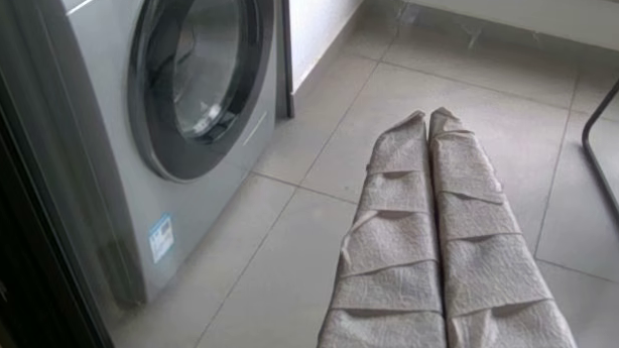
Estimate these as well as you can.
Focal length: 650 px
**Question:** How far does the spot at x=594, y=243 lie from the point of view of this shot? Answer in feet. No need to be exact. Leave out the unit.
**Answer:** 5

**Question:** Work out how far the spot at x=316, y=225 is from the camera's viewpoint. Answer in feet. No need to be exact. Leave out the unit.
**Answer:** 5

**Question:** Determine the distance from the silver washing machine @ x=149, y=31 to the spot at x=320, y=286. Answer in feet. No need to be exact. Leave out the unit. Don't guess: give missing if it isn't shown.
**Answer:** 2

